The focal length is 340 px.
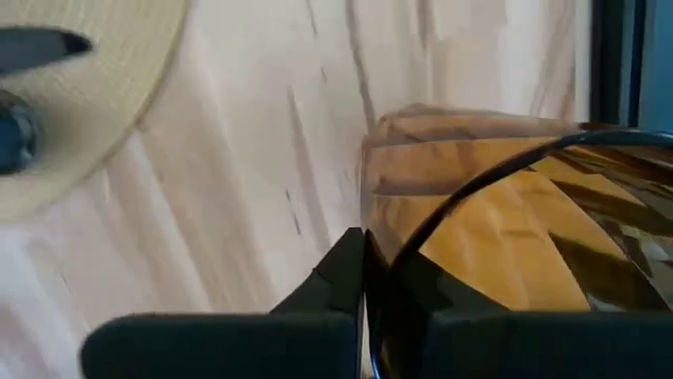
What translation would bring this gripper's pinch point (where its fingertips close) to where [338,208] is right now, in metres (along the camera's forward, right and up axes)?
(0.103, -0.008, 0.007)

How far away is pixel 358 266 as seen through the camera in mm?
77

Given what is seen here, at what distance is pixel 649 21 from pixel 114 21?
28.7 centimetres

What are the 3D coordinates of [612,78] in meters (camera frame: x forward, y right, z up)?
(0.206, 0.170, 0.068)

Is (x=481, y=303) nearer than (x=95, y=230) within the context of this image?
Yes

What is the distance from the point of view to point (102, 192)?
0.19m

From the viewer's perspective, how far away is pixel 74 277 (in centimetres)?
20.6

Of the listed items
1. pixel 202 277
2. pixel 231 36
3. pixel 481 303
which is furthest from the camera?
pixel 202 277

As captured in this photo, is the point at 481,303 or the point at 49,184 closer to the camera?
the point at 481,303

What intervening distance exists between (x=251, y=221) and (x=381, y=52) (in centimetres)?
12.4

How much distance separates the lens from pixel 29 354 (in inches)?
8.66

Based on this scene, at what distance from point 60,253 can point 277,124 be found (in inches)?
5.88

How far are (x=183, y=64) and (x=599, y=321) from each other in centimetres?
19.4

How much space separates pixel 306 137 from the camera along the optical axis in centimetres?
19.6

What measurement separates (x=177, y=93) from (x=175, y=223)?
0.08 metres

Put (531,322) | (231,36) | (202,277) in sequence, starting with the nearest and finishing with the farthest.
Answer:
1. (531,322)
2. (231,36)
3. (202,277)

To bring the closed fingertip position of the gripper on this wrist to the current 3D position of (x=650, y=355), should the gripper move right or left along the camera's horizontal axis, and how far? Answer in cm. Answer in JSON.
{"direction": "right", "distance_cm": 2.2}

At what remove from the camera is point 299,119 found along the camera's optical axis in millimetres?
193

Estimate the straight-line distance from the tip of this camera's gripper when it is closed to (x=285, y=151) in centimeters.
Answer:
10.4

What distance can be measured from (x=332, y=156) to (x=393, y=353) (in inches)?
5.35

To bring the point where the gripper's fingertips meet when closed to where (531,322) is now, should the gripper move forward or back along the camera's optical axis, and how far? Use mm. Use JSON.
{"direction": "back", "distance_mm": 74}

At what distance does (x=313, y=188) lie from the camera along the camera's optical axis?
8.11 inches

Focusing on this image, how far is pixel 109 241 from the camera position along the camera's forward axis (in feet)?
0.66

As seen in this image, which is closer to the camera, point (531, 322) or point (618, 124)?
point (531, 322)

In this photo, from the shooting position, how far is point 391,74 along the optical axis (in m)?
0.20

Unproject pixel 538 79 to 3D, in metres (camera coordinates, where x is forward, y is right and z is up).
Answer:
(0.208, 0.126, 0.068)

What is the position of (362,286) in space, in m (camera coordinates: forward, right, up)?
(0.073, 0.006, -0.020)
